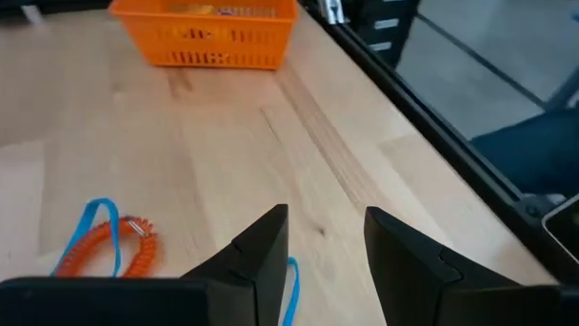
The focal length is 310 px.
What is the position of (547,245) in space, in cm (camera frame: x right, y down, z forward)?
(16.2, 5.2, 18.8)

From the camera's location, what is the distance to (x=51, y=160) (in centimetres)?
20.5

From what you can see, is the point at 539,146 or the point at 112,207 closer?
the point at 112,207

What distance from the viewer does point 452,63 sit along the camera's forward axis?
1.614 m

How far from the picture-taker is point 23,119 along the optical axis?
0.747ft

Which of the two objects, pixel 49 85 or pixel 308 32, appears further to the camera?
pixel 308 32

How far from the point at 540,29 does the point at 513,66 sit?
619 mm

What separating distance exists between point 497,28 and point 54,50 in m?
2.372

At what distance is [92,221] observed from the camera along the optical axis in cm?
17.8

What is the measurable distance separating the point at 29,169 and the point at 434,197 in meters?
0.267

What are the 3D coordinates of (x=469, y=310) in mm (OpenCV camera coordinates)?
(30, 25, 51)

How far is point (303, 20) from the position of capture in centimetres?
36.3

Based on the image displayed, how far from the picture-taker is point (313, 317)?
0.153 metres

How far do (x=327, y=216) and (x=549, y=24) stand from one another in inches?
105.11

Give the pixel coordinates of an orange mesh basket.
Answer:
[211,30]

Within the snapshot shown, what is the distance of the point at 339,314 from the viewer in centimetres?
15.6

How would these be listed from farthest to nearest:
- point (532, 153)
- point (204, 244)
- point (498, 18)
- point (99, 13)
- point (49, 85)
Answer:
1. point (498, 18)
2. point (532, 153)
3. point (99, 13)
4. point (49, 85)
5. point (204, 244)

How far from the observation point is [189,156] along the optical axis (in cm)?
21.4

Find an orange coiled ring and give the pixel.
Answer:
[130,247]
